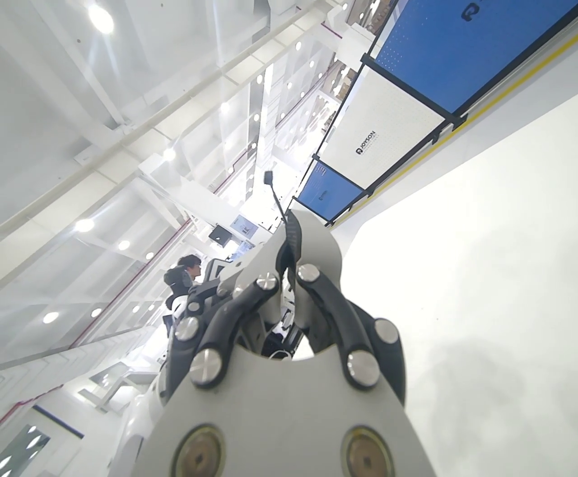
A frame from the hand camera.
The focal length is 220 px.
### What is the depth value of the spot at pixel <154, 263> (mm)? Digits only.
7245

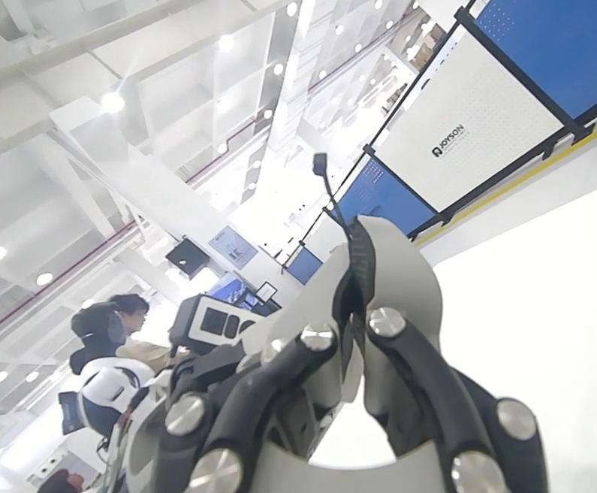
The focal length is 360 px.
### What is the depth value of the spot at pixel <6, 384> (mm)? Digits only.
8064

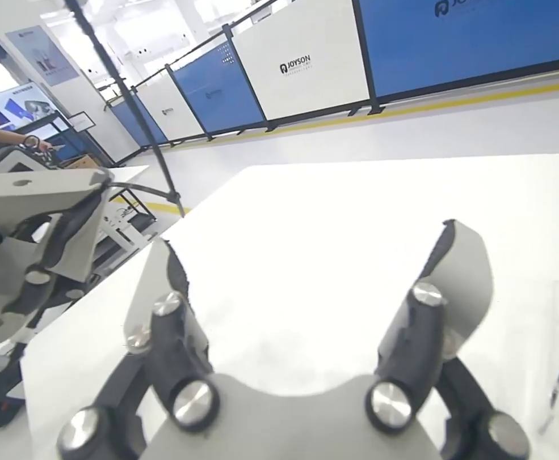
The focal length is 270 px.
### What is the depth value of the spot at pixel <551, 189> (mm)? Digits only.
260

